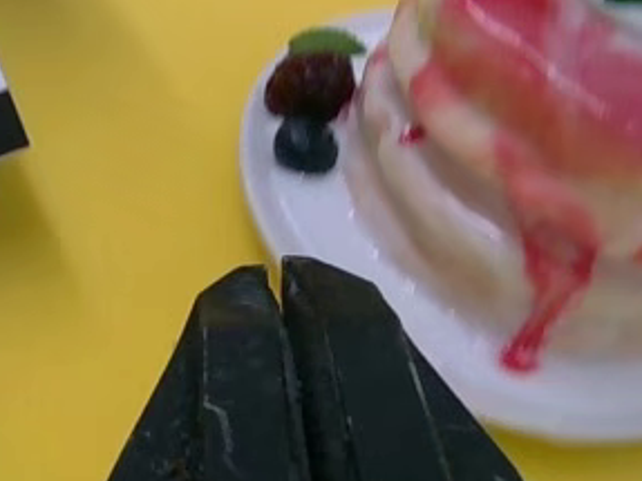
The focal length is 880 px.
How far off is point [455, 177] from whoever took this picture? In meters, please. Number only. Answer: 0.164
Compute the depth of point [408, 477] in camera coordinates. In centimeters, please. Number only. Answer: 6.6
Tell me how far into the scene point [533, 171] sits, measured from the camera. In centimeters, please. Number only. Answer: 15.2
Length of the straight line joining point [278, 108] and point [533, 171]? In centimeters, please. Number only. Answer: 6.5
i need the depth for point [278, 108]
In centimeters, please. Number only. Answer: 19.5
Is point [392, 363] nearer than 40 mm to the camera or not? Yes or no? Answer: no
